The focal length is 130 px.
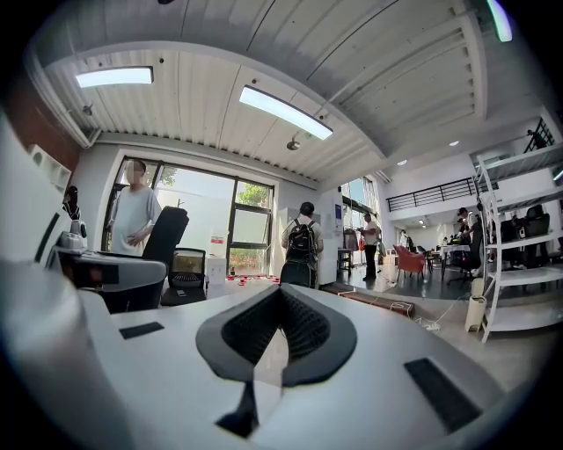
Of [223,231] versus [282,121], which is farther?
[223,231]

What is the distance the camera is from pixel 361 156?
232.1 cm

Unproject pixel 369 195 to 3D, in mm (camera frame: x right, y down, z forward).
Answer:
(3576, -1128, 4878)

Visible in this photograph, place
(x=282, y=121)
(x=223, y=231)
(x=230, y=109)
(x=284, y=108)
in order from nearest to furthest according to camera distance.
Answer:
(x=284, y=108) < (x=230, y=109) < (x=282, y=121) < (x=223, y=231)

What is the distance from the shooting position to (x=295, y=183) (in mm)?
3301

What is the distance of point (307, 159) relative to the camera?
2665mm

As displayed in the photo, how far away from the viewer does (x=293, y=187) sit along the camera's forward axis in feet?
10.716

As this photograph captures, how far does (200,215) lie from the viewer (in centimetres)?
239.9

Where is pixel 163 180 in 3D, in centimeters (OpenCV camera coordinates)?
(-240.1, -84.9, 207.0)

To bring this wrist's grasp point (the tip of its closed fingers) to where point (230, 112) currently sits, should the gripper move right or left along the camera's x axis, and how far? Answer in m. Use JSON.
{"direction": "left", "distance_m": 0.754}

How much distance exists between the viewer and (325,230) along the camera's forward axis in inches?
134.74

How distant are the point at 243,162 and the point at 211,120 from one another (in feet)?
3.375

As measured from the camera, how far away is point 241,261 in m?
2.700

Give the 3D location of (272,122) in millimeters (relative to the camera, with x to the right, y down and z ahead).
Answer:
(-158, -1529, 1740)

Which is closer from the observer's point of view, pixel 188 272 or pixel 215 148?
pixel 188 272

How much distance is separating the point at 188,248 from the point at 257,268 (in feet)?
5.294

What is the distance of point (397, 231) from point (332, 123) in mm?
5846

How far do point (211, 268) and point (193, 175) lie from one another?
77.51 inches

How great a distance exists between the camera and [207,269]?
175.9 cm

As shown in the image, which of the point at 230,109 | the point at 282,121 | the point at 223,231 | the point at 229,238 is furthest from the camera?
the point at 229,238

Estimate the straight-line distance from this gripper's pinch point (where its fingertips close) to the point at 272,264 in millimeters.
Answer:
2720

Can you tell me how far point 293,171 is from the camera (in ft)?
10.440

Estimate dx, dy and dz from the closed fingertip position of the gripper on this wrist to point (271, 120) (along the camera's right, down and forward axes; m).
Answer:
(-0.162, -1.587, 1.599)

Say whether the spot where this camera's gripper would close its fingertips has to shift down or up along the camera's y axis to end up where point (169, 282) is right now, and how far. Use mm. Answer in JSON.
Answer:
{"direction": "down", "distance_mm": 703}

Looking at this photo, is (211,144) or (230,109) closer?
(230,109)

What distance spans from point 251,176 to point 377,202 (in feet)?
16.666

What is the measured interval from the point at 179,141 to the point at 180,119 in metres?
0.554
